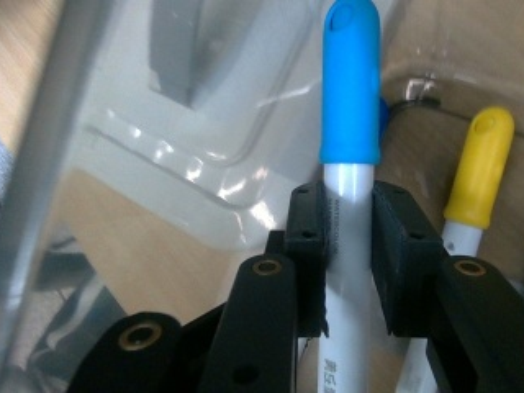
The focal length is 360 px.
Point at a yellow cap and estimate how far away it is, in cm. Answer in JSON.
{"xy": [492, 126], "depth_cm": 13.5}
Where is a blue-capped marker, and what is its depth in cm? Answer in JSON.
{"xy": [349, 149], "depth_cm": 9.9}
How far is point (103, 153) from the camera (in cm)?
20.1
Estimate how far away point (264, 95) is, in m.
0.174
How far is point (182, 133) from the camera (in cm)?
18.6
